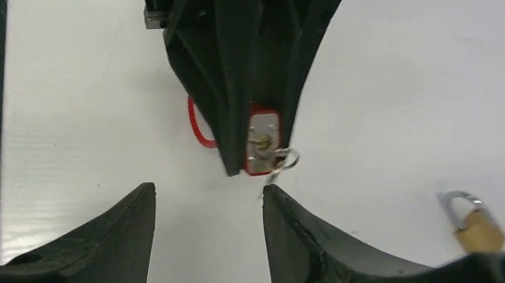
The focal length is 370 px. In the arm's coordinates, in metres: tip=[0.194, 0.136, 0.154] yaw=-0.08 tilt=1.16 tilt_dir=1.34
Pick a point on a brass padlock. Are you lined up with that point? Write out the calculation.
Brass padlock: at (478, 233)
Spot straight below the gripper: (148, 218)
Error right in the picture ≈ 0.330 m
Error up in the picture ≈ -0.008 m
Picture right, in the arm's axes = (cos(yaw), sin(yaw)) = (cos(-0.08), sin(-0.08)) = (0.997, -0.080)
Picture up, in the arm's axes = (-sin(yaw), cos(yaw)) = (0.080, 0.997)
Move = error right × picture right + error up × picture up = 0.330 × (0.997, -0.080) + (-0.008) × (0.080, 0.997) = (0.328, -0.034) m
Target = tip + move = (0.194, 0.136) + (0.328, -0.034) = (0.522, 0.102) m
Length of the move = √(0.328² + (-0.034)²) = 0.330 m
Lined up (within 0.02 m)? 0.330 ≥ 0.02, so no
